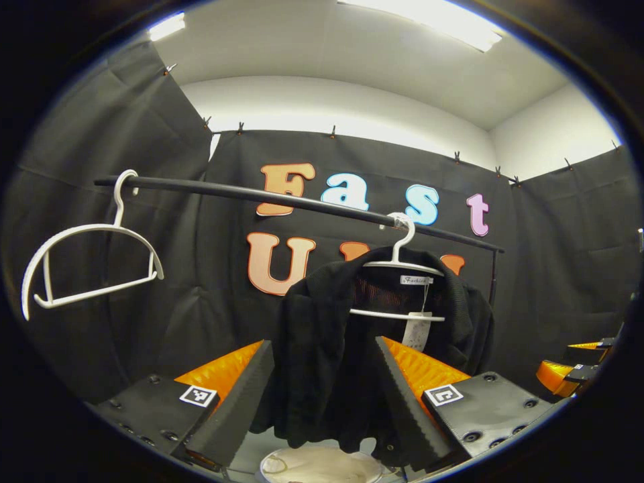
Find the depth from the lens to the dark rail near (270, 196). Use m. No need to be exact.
About 0.28 metres.
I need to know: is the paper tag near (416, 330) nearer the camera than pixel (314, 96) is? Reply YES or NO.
YES.
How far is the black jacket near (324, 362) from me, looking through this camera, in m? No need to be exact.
About 0.31 metres.
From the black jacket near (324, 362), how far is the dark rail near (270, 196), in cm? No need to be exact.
About 31 centimetres.
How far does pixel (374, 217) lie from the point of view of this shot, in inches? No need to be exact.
About 13 inches.
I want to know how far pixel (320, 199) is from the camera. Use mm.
About 1008 millimetres.
